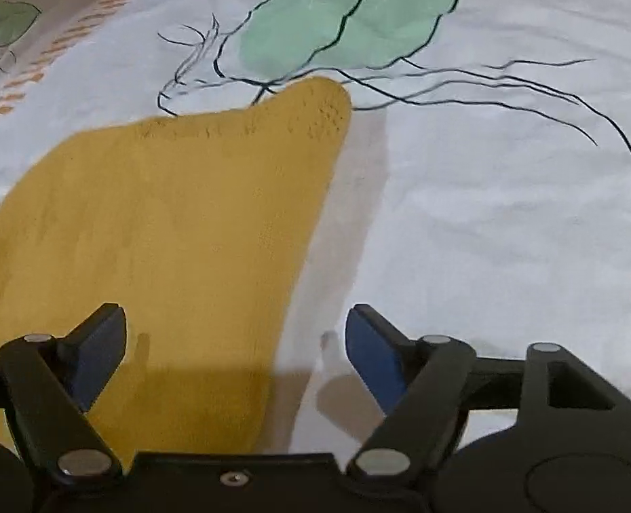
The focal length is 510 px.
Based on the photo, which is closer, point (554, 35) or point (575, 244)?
point (575, 244)

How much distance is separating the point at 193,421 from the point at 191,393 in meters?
0.01

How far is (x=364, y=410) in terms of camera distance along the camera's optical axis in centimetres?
17.5

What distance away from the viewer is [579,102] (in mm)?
250

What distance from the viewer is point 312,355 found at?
0.653 ft

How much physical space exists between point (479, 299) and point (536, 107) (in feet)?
0.43

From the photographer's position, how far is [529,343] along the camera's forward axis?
0.17m

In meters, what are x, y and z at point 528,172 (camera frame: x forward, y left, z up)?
(0.230, -0.105, 0.038)

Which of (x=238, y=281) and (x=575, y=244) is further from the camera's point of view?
(x=238, y=281)

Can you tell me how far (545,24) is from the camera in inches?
12.13

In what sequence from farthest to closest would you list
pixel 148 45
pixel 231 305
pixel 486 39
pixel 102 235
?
pixel 148 45 > pixel 486 39 > pixel 102 235 > pixel 231 305

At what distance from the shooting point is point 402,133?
0.914ft

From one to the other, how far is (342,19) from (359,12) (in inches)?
0.69

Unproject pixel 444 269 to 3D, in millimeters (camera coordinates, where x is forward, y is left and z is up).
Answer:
(211, -55, -6)

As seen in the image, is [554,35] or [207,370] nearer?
[207,370]

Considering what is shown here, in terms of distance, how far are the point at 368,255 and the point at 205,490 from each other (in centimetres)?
18.1

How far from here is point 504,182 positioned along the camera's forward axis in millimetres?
231

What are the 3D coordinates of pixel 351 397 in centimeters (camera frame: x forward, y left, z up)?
(18.0, -1.4, -5.1)

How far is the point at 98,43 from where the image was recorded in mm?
557

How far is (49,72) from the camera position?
540mm

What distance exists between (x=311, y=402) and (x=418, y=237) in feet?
0.30

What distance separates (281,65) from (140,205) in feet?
0.58

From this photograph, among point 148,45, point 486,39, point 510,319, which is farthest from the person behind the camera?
point 148,45
